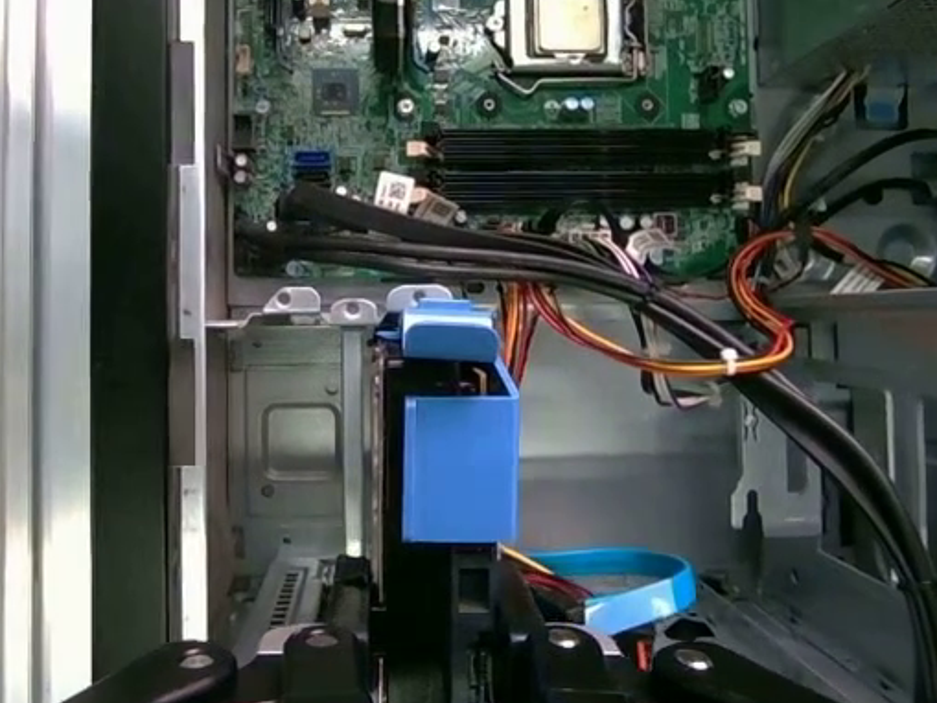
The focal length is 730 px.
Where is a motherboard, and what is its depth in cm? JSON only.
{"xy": [486, 35], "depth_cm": 34.0}
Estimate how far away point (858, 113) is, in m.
0.351
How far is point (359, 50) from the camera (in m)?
0.338
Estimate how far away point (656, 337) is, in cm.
28.7
